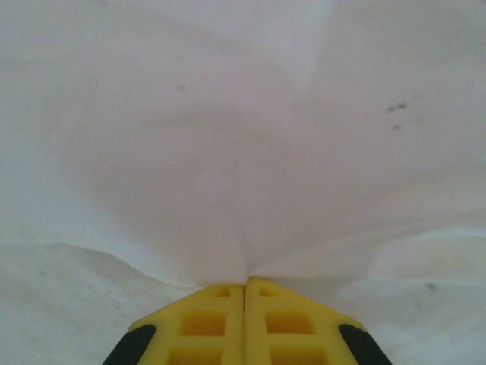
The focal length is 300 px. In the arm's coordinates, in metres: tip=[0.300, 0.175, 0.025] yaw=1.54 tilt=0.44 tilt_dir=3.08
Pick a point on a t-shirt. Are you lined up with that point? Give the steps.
T-shirt: pixel (228, 175)
Going straight down, the gripper lands at: (246, 281)
Offset right in the picture ~ -0.006 m
Offset up in the picture ~ 0.037 m
Picture right, in the arm's axes = (cos(yaw), sin(yaw)) = (cos(1.54), sin(1.54)) = (0.031, 1.000)
Picture up, in the arm's axes = (-sin(yaw), cos(yaw)) = (-1.000, 0.031)
Move = offset right * picture right + offset up * picture up = -0.006 * (0.031, 1.000) + 0.037 * (-1.000, 0.031) = (-0.037, -0.005) m
Goal = tip + move = (0.300, 0.175) + (-0.037, -0.005) = (0.263, 0.170) m
Length of the move = sqrt((-0.037)**2 + (-0.005)**2) = 0.037 m
Lined up (within 0.02 m)? 0.037 >= 0.02, so no
